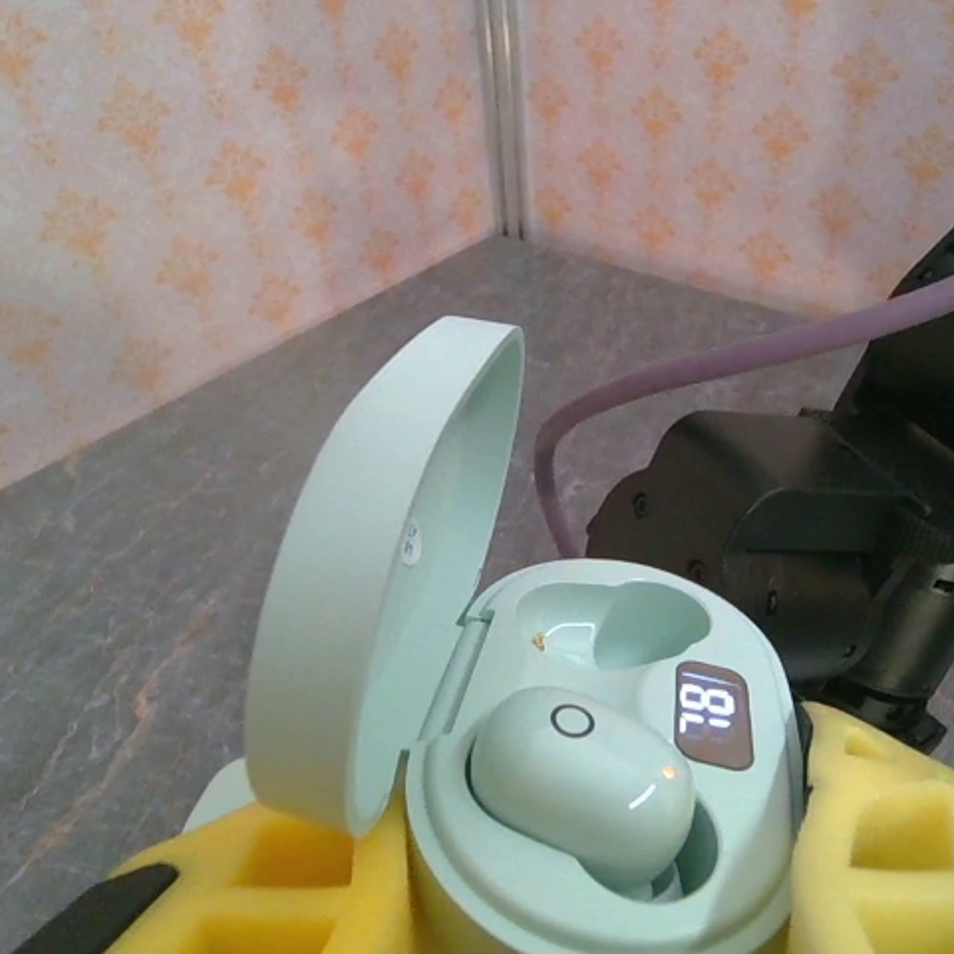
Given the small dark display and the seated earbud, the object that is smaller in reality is the small dark display.
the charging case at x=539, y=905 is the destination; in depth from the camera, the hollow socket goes closer
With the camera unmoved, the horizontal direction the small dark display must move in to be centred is left.
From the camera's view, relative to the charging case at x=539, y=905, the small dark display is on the right.
